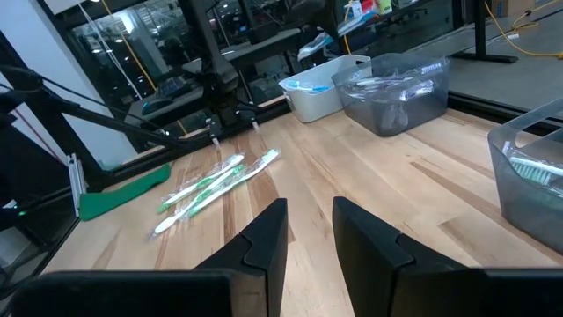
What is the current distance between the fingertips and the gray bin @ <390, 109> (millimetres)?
378 mm
